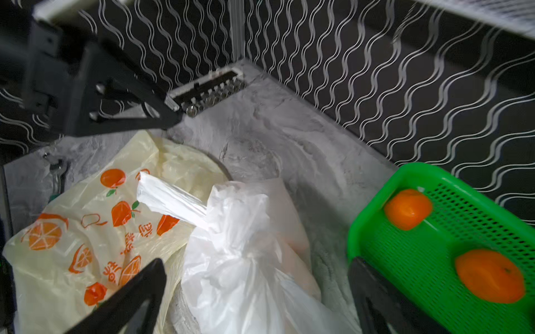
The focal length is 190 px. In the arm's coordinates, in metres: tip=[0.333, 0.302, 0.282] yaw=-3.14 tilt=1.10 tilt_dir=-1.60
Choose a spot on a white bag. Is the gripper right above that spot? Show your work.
White bag: at (246, 260)
Spot straight below the gripper: (253, 288)
Error right in the picture ≈ -0.007 m
Error up in the picture ≈ 0.021 m
Picture right, in the arm's axes = (cos(yaw), sin(yaw)) = (cos(-3.14), sin(-3.14)) = (-1.000, -0.002)
Picture up, in the arm's axes = (-sin(yaw), cos(yaw)) = (0.002, -1.000)
Move = error right * picture right + error up * picture up = -0.007 * (-1.000, -0.002) + 0.021 * (0.002, -1.000) = (0.007, -0.021) m
Goal = tip + move = (0.333, 0.302) + (0.007, -0.021) = (0.340, 0.281) m
Length of the move = sqrt(0.007^2 + (-0.021)^2) = 0.022 m
Lined up (within 0.02 m)? 0.022 >= 0.02, so no
